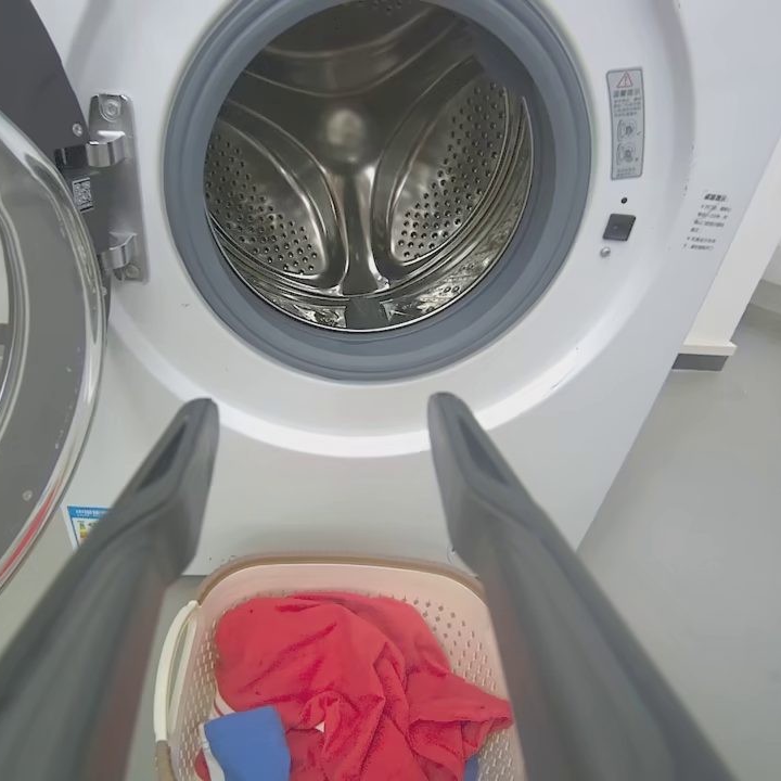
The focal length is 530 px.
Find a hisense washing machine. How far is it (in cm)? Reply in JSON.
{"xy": [43, 274], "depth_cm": 29.4}
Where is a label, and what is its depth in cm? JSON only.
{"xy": [623, 79], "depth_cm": 38.3}
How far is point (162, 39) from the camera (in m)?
0.360
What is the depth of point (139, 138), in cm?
39.3
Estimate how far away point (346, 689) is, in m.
0.477
